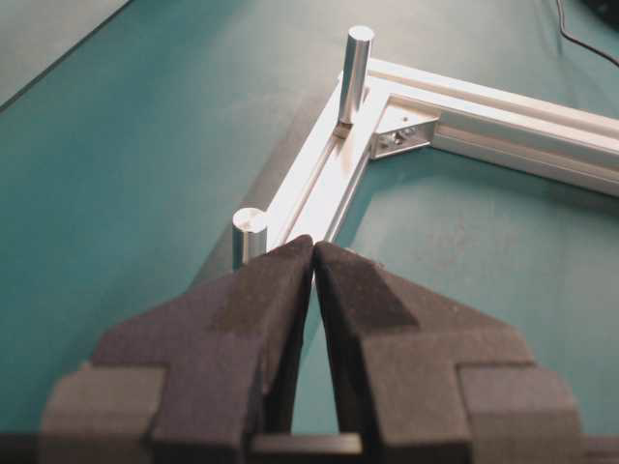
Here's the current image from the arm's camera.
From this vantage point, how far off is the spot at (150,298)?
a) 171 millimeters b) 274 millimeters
b)
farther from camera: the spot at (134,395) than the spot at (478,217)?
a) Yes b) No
b)
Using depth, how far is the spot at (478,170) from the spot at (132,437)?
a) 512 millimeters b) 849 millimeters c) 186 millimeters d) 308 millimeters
d)
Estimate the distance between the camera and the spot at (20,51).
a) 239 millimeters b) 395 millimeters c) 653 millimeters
b)
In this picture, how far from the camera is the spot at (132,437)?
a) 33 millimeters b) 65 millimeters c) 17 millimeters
b)
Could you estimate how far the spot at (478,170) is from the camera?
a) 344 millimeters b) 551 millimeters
a)
